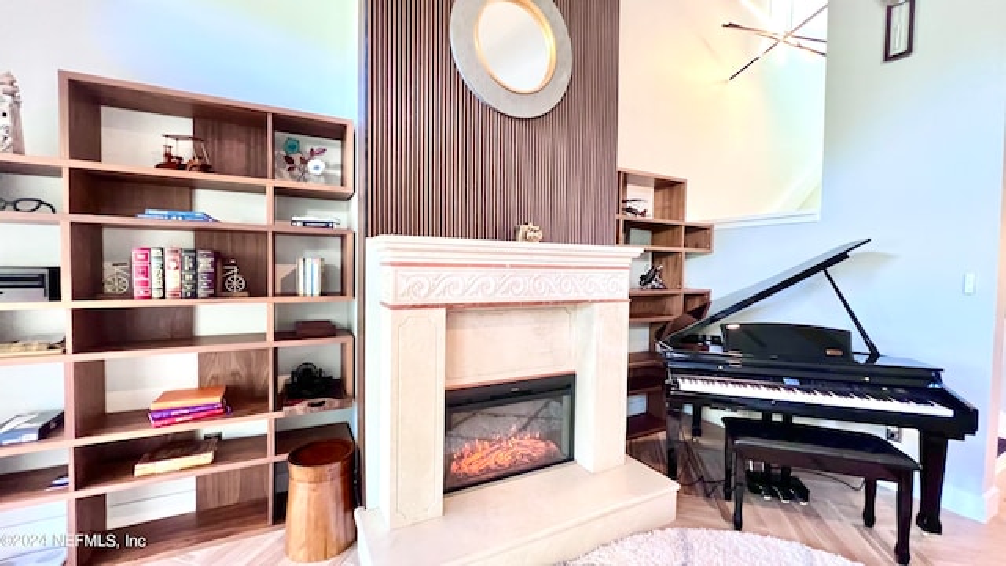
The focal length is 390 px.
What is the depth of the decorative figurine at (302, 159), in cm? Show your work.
Opposite edges: (278, 152), (326, 152)
Real size ≈ 26.0 cm
Apparent size = 326 - 278 = 48 px
Distance from the camera = focal length × real size / apparent size = 390 × 26.0 / 48 = 211.2 cm
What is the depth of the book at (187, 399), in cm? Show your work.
Opposite edges: (152, 402), (225, 394)
Real size ≈ 34.5 cm
Apparent size = √((225 - 152)² + (402 - 394)²) = 73 px
Distance from the camera = focal length × real size / apparent size = 390 × 34.5 / 73 = 184.3 cm
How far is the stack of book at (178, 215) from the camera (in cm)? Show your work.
Opposite edges: (137, 215), (219, 219)
Real size ≈ 35.5 cm
Apparent size = √((219 - 137)² + (219 - 215)²) = 82 px
Distance from the camera = focal length × real size / apparent size = 390 × 35.5 / 82 = 168.8 cm
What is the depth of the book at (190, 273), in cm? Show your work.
Opposite edges: (189, 249), (189, 298)
Real size ≈ 22.4 cm
Apparent size = 298 - 249 = 49 px
Distance from the camera = focal length × real size / apparent size = 390 × 22.4 / 49 = 178.3 cm
